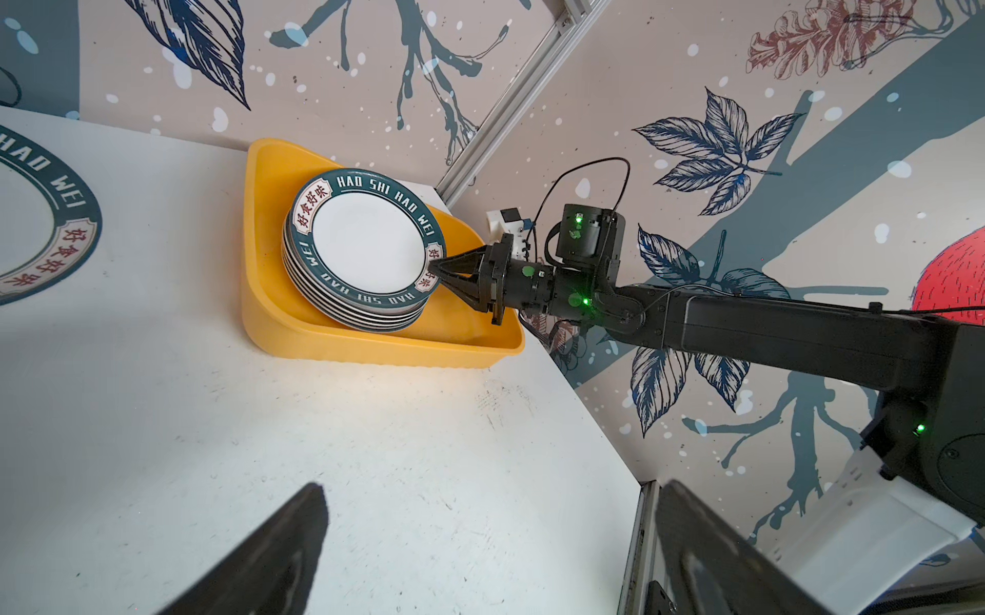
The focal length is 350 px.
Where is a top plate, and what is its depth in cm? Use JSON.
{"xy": [367, 240], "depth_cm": 42.3}
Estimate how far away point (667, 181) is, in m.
0.588
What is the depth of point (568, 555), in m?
0.420
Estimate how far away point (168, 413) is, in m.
0.246
